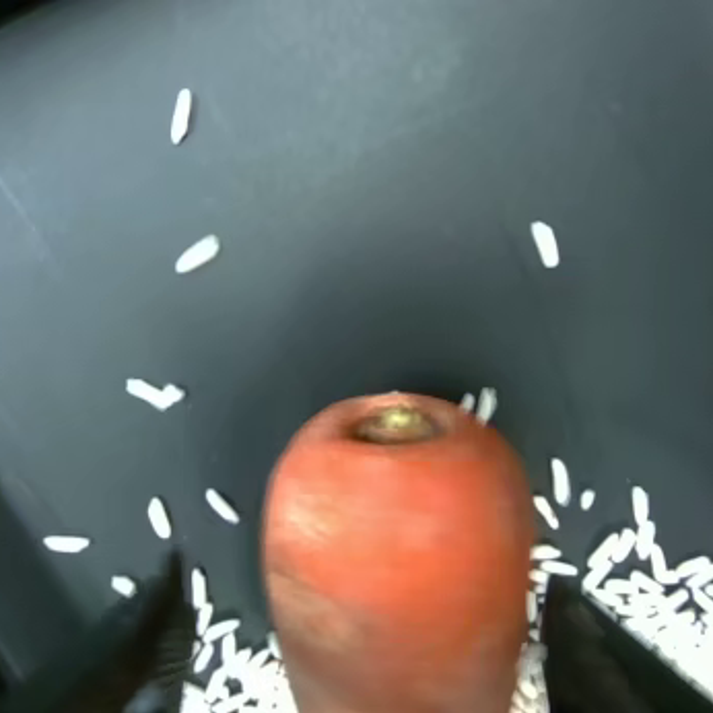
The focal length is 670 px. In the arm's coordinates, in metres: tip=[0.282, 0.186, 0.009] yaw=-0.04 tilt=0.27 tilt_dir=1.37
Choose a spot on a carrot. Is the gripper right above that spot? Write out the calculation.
Carrot: at (398, 518)
Going straight down, the gripper lands at: (359, 610)
Error right in the picture ~ 0.003 m
Error up in the picture ~ 0.019 m
Picture right, in the arm's axes = (cos(yaw), sin(yaw)) = (cos(-0.04), sin(-0.04)) = (0.999, -0.040)
Picture up, in the arm's axes = (-sin(yaw), cos(yaw)) = (0.040, 0.999)
Move = error right * picture right + error up * picture up = 0.003 * (0.999, -0.040) + 0.019 * (0.040, 0.999) = (0.004, 0.019) m
Target = tip + move = (0.282, 0.186) + (0.004, 0.019) = (0.286, 0.205) m
Distance to move = sqrt(0.004**2 + 0.019**2) = 0.019 m
Lined up (within 0.02 m)? 0.019 < 0.02, so yes
